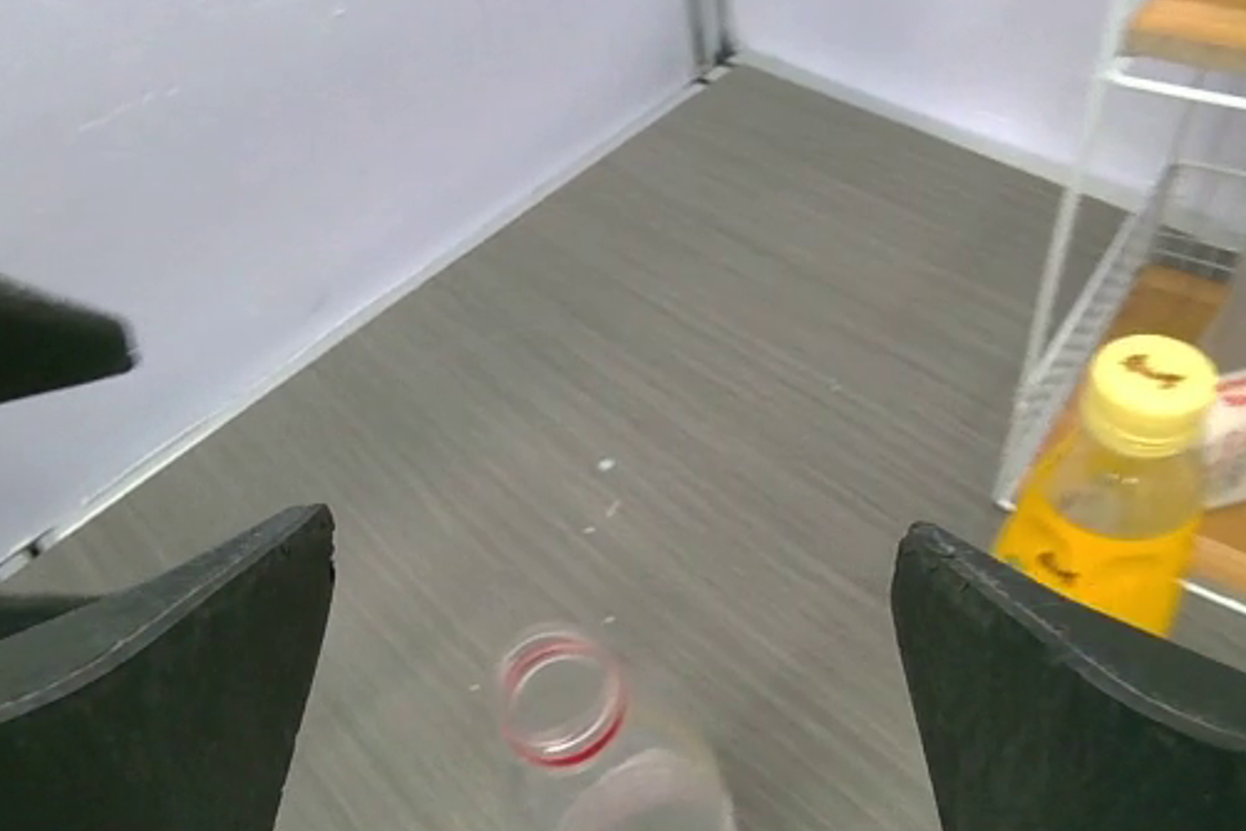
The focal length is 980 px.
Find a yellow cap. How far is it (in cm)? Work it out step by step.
Location: (1152, 385)
Opposite edges: (1134, 455), (1163, 337)
Span in the image = √((1163 - 1134)² + (455 - 337)²) = 122 px
True span ≈ 3.3 cm
Distance = focal length · true span / span in the image = 980 · 3.3 / 122 = 26.5 cm
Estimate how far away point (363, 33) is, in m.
0.627
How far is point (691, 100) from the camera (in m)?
0.762
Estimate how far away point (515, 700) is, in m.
0.225
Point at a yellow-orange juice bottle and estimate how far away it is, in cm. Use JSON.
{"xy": [1103, 524], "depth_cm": 27.8}
